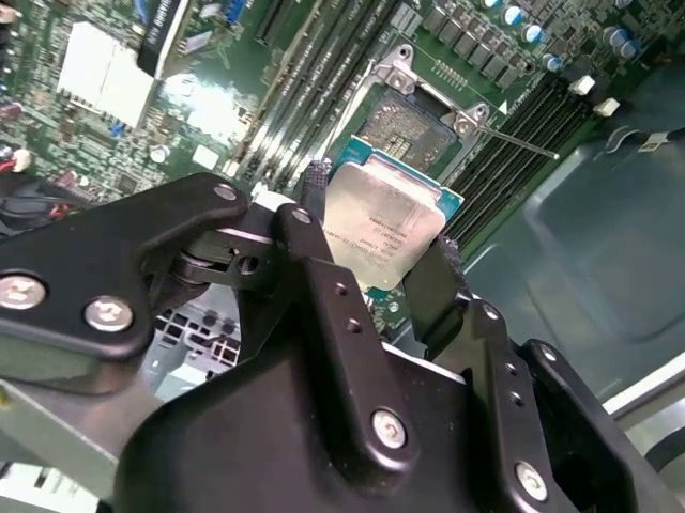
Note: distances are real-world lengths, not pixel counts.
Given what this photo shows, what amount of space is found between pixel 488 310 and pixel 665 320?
8.6 centimetres

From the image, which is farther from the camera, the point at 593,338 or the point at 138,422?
the point at 593,338

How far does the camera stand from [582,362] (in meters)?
0.182

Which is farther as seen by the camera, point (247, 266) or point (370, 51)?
point (370, 51)

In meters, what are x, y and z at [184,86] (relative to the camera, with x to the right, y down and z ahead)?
(-0.089, -0.096, 0.240)

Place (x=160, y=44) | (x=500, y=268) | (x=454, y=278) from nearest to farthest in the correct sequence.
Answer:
(x=454, y=278)
(x=160, y=44)
(x=500, y=268)

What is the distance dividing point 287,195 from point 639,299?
0.195 m

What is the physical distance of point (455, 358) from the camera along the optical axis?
0.356 ft

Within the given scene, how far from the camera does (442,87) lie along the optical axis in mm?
237

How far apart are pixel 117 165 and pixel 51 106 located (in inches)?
1.83

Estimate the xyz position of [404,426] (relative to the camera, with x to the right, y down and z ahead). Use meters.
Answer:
(0.010, 0.026, 0.064)

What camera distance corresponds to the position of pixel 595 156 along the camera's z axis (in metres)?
0.247

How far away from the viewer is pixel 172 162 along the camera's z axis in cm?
26.7

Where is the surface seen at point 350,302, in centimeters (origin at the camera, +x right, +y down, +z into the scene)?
(0.2, 1.0, 8.4)

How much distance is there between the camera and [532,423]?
0.264 feet

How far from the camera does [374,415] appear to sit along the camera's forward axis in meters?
0.063

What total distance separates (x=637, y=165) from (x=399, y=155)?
125 millimetres

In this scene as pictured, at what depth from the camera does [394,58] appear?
230 mm

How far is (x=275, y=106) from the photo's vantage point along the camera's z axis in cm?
24.3

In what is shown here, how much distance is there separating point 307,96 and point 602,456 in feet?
0.703

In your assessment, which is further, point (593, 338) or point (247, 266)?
point (593, 338)

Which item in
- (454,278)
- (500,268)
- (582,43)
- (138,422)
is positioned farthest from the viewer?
(500,268)
